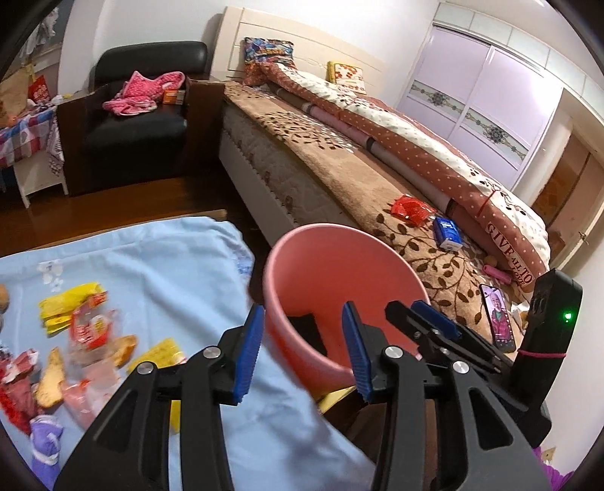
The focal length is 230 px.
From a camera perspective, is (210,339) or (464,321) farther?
(464,321)

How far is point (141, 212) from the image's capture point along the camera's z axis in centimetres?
89.4

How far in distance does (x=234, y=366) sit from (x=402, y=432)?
0.196ft

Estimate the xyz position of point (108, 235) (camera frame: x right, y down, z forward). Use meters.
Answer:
(-0.254, -0.018, 0.226)

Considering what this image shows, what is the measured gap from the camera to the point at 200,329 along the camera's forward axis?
0.677 feet

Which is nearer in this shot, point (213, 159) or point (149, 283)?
point (149, 283)

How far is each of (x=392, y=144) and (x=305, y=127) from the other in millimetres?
306

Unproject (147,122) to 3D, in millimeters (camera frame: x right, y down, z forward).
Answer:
(-758, -619, 819)

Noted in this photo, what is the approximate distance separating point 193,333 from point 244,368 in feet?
0.52

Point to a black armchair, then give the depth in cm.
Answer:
(140,125), 79.9 cm

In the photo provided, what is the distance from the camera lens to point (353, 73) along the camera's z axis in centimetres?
159.7

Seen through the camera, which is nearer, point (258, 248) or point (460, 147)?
point (258, 248)

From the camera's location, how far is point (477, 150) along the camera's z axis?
5.942 feet

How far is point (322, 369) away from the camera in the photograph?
18.6 centimetres

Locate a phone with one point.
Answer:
(498, 317)

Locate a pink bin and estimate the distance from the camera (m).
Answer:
(332, 272), 0.379 m

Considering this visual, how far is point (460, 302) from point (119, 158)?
1.40 metres

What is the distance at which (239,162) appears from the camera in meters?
0.96

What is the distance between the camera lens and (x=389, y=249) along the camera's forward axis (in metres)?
0.34

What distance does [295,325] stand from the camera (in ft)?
1.39

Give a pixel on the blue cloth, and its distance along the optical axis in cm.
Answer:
[151, 264], 23.2 cm
